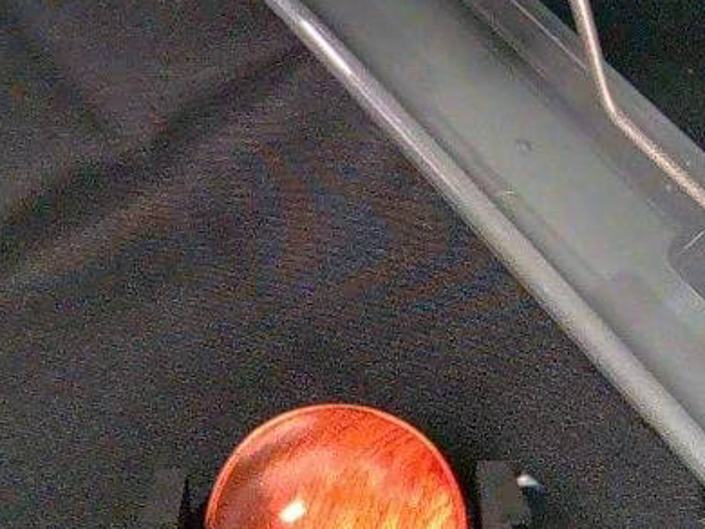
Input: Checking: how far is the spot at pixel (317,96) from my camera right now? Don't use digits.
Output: Twenty-three centimetres
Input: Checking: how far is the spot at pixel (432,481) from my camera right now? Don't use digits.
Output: Eighteen centimetres
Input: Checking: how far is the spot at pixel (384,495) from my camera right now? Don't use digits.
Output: Eighteen centimetres
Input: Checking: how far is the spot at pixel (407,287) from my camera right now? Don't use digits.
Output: Twenty-one centimetres
